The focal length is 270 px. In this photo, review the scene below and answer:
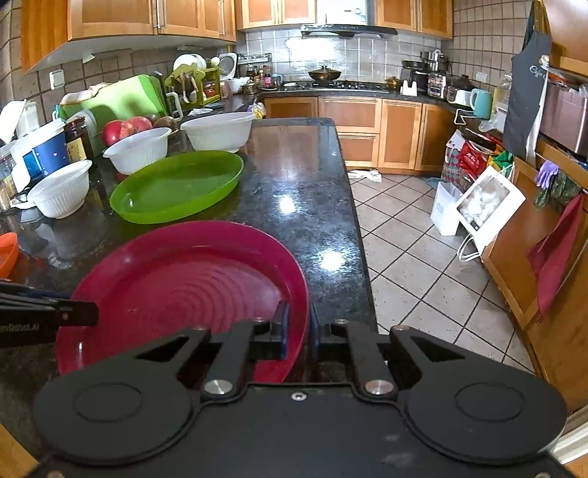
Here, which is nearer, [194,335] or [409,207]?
[194,335]

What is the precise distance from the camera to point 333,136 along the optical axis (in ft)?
1.66

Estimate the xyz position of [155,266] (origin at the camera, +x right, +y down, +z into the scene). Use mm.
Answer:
(-116, 19, 196)

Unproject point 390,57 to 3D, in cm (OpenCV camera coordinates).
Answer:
(98.4, -206.2, 244.2)

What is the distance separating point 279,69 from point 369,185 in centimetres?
166.9

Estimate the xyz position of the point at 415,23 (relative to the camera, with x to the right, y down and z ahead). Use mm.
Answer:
(1134, -2182, 1901)

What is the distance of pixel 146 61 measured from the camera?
4.393 ft

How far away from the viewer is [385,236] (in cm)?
191.8

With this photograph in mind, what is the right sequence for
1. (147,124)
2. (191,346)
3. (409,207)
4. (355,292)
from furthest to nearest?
(409,207) → (147,124) → (355,292) → (191,346)

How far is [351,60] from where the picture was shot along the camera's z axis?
8.284 feet

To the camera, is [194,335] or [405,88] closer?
[194,335]

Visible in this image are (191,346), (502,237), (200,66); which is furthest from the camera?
(200,66)

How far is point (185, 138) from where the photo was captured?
559mm

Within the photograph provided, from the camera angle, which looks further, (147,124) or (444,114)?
(444,114)

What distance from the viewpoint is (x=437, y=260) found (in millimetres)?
1700

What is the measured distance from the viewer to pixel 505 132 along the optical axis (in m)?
1.10

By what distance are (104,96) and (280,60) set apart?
2.59m

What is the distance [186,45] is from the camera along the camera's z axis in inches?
65.74

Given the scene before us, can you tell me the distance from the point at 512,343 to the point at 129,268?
5.494 ft

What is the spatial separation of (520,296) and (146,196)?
168.4 centimetres

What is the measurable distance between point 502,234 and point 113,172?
178.2 cm

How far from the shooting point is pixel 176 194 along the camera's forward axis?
33.0cm

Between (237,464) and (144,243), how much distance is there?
0.21m
